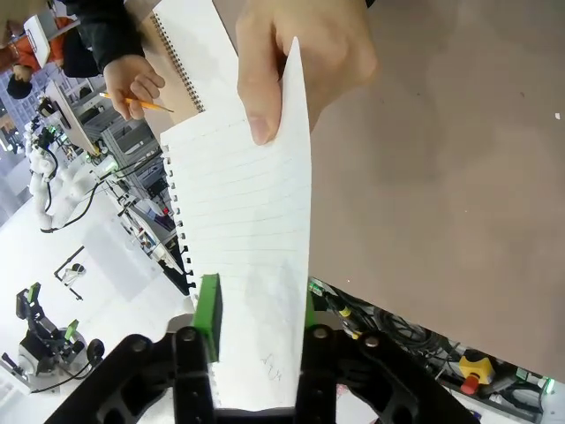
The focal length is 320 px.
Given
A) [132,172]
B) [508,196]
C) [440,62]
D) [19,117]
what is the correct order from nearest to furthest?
[440,62]
[508,196]
[132,172]
[19,117]

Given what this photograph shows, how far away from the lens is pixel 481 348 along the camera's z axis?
38.7cm

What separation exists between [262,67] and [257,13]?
1.22 inches

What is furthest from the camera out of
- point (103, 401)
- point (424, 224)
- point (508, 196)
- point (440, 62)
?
point (424, 224)

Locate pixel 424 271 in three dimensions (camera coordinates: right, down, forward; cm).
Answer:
(17.9, 6.6, 37.8)

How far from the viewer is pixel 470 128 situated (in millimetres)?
218

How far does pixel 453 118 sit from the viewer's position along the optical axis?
0.225 meters

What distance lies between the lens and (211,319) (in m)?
0.111

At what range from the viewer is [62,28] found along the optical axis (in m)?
1.437

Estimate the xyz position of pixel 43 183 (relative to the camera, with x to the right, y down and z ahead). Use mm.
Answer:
(-1764, -267, 1884)

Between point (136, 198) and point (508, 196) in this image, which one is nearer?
point (508, 196)

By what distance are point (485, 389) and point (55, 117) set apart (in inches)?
115.27

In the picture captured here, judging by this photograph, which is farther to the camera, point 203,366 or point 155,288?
point 155,288

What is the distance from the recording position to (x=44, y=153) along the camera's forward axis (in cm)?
180.0

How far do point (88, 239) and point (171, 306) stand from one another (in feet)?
3.049

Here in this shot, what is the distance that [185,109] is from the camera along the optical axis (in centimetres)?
51.7

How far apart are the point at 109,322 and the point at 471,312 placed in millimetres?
2731

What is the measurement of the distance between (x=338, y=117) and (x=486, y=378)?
690 mm

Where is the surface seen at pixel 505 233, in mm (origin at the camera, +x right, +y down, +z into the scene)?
(210, 13, 253)

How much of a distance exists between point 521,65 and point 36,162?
2.535 meters

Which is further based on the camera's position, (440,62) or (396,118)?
(396,118)

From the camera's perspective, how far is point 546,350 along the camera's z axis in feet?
0.940

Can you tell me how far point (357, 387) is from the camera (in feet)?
0.314
